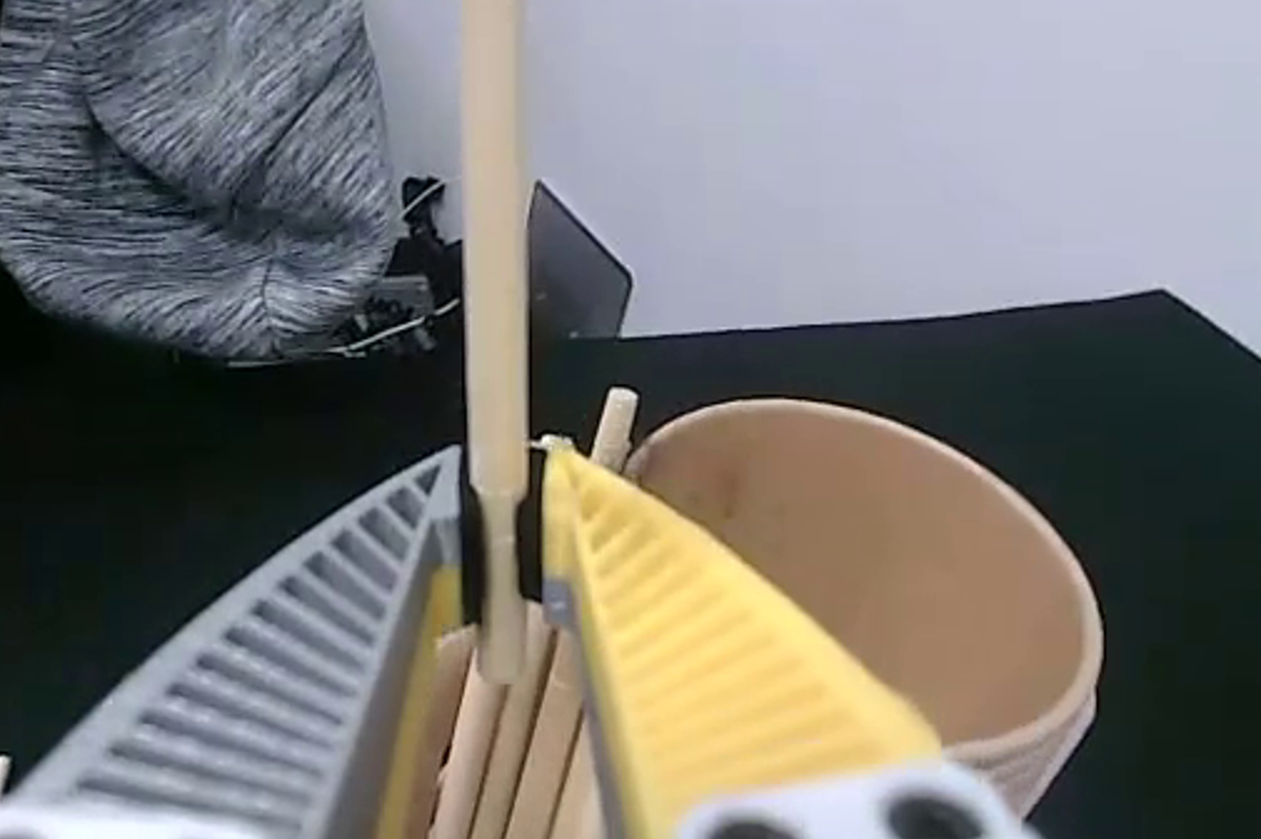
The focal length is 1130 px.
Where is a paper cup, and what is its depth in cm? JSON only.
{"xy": [912, 553], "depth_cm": 21.7}
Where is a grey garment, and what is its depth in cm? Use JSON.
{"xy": [186, 178], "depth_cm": 44.7}
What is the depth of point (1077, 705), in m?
0.162
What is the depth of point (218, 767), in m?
0.081
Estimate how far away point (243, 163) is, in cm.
43.6
